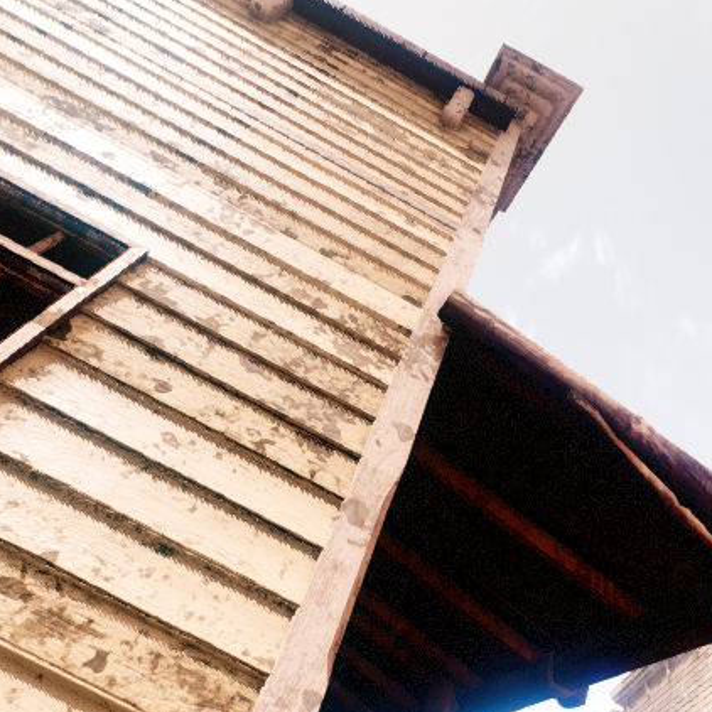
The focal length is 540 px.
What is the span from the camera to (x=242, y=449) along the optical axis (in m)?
1.86

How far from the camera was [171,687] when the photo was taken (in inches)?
50.2

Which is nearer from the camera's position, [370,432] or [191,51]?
[370,432]

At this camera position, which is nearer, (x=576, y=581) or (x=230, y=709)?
(x=230, y=709)

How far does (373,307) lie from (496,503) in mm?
1558

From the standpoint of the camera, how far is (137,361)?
1964mm

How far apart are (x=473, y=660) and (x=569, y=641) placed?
105 cm

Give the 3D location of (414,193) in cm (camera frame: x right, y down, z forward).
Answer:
(38, -105, 377)

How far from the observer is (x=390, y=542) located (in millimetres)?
4054

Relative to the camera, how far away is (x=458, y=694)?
4.63 metres

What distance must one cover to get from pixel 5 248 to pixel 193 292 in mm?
684

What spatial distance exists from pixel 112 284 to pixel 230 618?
1.39m

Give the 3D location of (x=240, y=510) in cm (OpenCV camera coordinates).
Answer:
(-38, 51, 170)

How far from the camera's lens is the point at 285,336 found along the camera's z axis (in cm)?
235

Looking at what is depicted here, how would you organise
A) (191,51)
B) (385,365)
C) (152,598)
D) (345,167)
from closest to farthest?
(152,598) → (385,365) → (345,167) → (191,51)

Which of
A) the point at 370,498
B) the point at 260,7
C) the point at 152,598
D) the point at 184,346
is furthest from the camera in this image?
the point at 260,7

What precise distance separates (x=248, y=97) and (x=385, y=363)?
7.61ft

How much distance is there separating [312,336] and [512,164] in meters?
4.37

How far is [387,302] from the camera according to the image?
277 centimetres

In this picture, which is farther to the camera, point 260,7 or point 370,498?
point 260,7

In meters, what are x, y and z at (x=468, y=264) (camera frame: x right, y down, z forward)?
(0.66, -0.52, 3.32)

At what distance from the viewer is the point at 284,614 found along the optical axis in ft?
4.97

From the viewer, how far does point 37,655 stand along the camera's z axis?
122 cm
